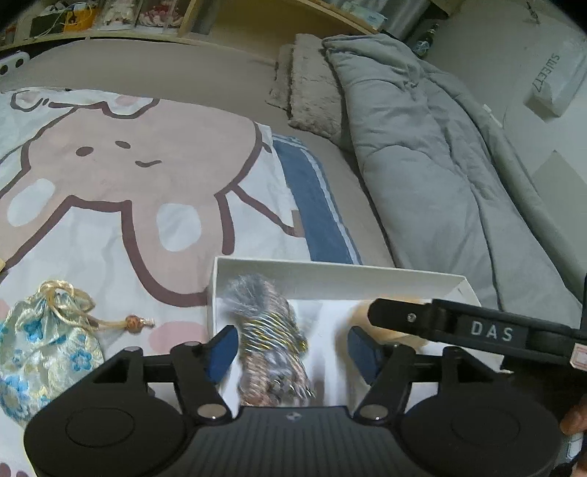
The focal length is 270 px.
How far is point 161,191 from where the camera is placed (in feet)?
0.812

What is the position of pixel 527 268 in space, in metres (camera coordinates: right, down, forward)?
(0.337, -0.001, 0.286)

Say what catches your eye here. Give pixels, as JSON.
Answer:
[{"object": "pouch", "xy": [52, 357]}]

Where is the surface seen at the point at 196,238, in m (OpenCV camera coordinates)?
(-0.086, -0.027, 0.235)

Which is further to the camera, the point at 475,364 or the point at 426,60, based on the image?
the point at 426,60

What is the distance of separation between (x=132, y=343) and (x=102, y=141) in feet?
0.833

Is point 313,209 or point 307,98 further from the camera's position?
point 307,98

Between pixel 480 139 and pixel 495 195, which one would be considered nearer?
pixel 495 195

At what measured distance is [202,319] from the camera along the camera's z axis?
193 mm

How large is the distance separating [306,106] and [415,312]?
55.2cm

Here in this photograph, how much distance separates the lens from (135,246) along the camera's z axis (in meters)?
0.202

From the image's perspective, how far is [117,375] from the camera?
7.6 centimetres

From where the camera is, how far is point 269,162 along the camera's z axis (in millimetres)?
340

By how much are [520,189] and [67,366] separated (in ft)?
2.549

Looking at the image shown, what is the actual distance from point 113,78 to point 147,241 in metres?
0.451

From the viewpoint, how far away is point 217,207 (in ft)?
0.871

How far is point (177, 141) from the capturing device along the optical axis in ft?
0.988

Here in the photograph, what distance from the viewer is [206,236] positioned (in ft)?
0.791
